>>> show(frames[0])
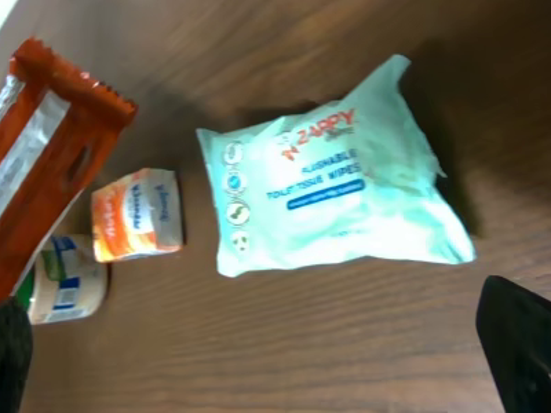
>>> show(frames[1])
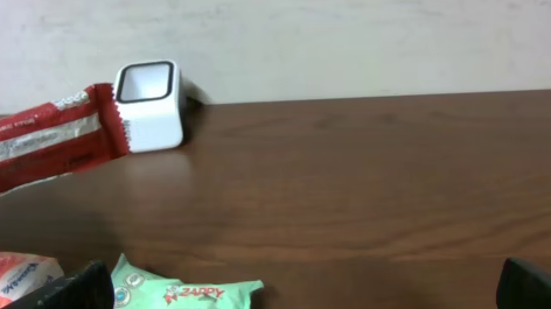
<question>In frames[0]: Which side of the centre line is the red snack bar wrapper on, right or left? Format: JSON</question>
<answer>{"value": "left"}</answer>
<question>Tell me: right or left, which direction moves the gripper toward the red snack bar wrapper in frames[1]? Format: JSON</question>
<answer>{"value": "left"}</answer>
